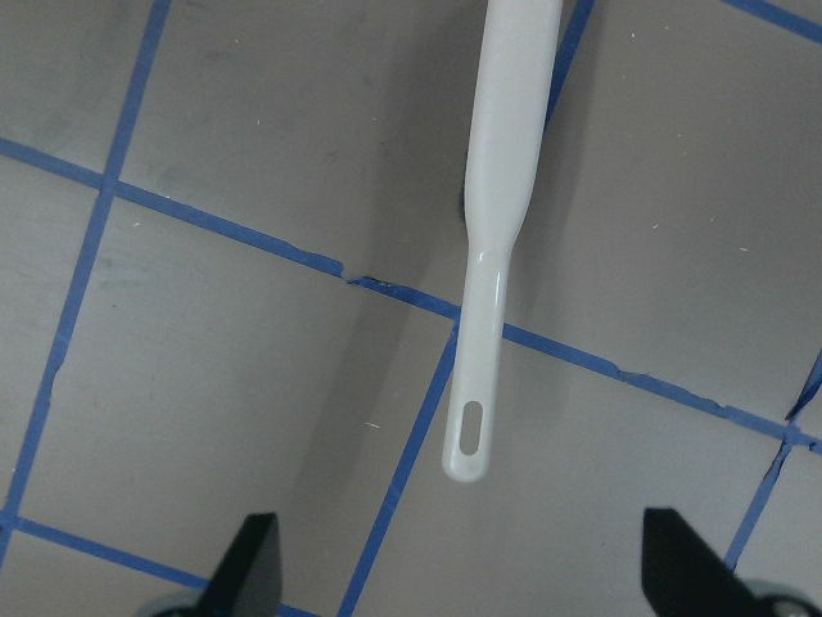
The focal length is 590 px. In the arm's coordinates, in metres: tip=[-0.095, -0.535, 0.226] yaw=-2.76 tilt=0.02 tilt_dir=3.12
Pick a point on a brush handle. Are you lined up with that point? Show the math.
Brush handle: at (472, 405)
Spot straight below the gripper: (427, 362)
Gap right in the picture ≈ 0.021 m
Gap up in the picture ≈ -0.007 m
Picture right, in the arm's axes = (cos(yaw), sin(yaw)) = (cos(-2.76), sin(-2.76)) = (-0.928, -0.372)
Picture up, in the arm's axes = (-sin(yaw), cos(yaw)) = (0.372, -0.928)
Move = gap right × picture right + gap up × picture up = 0.021 × (-0.928, -0.372) + (-0.007) × (0.372, -0.928) = (-0.022, -0.001) m
Target = tip + move = (-0.095, -0.535) + (-0.022, -0.001) = (-0.117, -0.536) m
Distance to move = √((-0.022)² + (-0.001)²) = 0.022 m
Lined up (within 0.02 m)? 0.022 ≥ 0.02, so no
